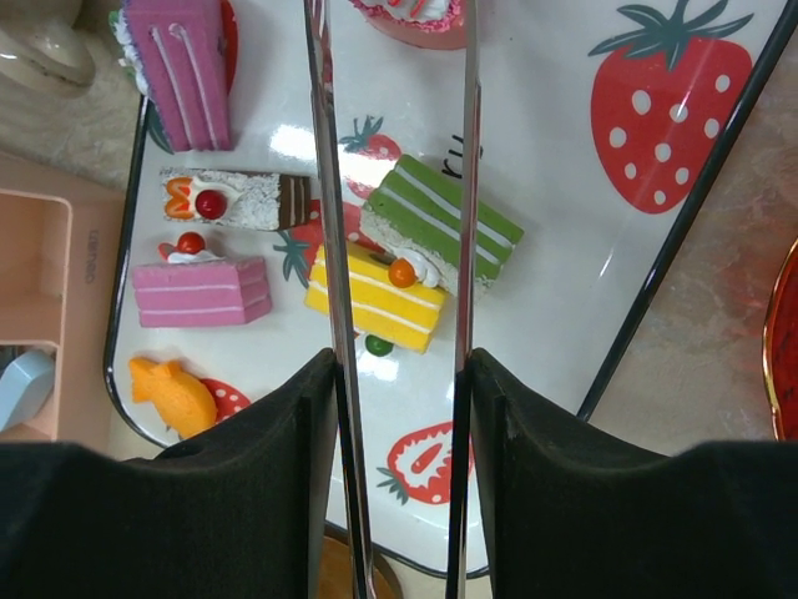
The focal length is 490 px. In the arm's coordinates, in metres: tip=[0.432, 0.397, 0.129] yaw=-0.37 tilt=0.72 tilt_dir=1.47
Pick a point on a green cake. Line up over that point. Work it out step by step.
Green cake: at (412, 212)
Going straight down, the gripper lands at: (444, 306)
Error right in the picture ≈ -0.013 m
Error up in the picture ≈ 0.042 m
Picture right, in the arm's axes = (cos(yaw), sin(yaw)) = (cos(-0.37), sin(-0.37)) = (0.932, -0.362)
Picture up, in the arm's axes = (-sin(yaw), cos(yaw)) = (0.362, 0.932)
Move = error right × picture right + error up × picture up = -0.013 × (0.932, -0.362) + 0.042 × (0.362, 0.932) = (0.003, 0.044) m
Target = tip + move = (0.432, 0.397) + (0.003, 0.044) = (0.435, 0.441) m
Distance to move = √(0.003² + 0.044²) = 0.044 m
Lined up before the move (within 0.02 m)? 0.044 ≥ 0.02, so no
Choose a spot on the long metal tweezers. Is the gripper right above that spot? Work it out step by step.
Long metal tweezers: at (350, 458)
Going straight down, the gripper lands at: (444, 306)
Error right in the picture ≈ -0.006 m
Error up in the picture ≈ -0.017 m
Picture right, in the arm's axes = (cos(yaw), sin(yaw)) = (cos(-0.37), sin(-0.37)) = (0.932, -0.362)
Picture up, in the arm's axes = (-sin(yaw), cos(yaw)) = (0.362, 0.932)
Move = error right × picture right + error up × picture up = -0.006 × (0.932, -0.362) + (-0.017) × (0.362, 0.932) = (-0.012, -0.014) m
Target = tip + move = (0.432, 0.397) + (-0.012, -0.014) = (0.420, 0.383) m
Distance to move = √((-0.012)² + (-0.014)²) = 0.018 m
Lined up (within 0.02 m)? 0.018 < 0.02, so yes
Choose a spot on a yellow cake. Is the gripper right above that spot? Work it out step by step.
Yellow cake: at (397, 315)
Going straight down, the gripper lands at: (444, 306)
Error right in the picture ≈ -0.023 m
Error up in the picture ≈ -0.006 m
Picture right, in the arm's axes = (cos(yaw), sin(yaw)) = (cos(-0.37), sin(-0.37)) = (0.932, -0.362)
Picture up, in the arm's axes = (-sin(yaw), cos(yaw)) = (0.362, 0.932)
Move = error right × picture right + error up × picture up = -0.023 × (0.932, -0.362) + (-0.006) × (0.362, 0.932) = (-0.024, 0.003) m
Target = tip + move = (0.432, 0.397) + (-0.024, 0.003) = (0.408, 0.400) m
Distance to move = √((-0.024)² + 0.003²) = 0.024 m
Lined up (within 0.02 m)? 0.024 ≥ 0.02, so no
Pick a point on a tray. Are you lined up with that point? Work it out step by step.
Tray: at (561, 315)
Going straight down, the gripper lands at: (444, 306)
Error right in the picture ≈ 0.053 m
Error up in the picture ≈ -0.007 m
Picture right, in the arm's axes = (cos(yaw), sin(yaw)) = (cos(-0.37), sin(-0.37)) = (0.932, -0.362)
Picture up, in the arm's axes = (-sin(yaw), cos(yaw)) = (0.362, 0.932)
Move = error right × picture right + error up × picture up = 0.053 × (0.932, -0.362) + (-0.007) × (0.362, 0.932) = (0.047, -0.026) m
Target = tip + move = (0.432, 0.397) + (0.047, -0.026) = (0.479, 0.371) m
Distance to move = √(0.047² + (-0.026)²) = 0.054 m
Lined up (within 0.02 m)? 0.054 ≥ 0.02, so no
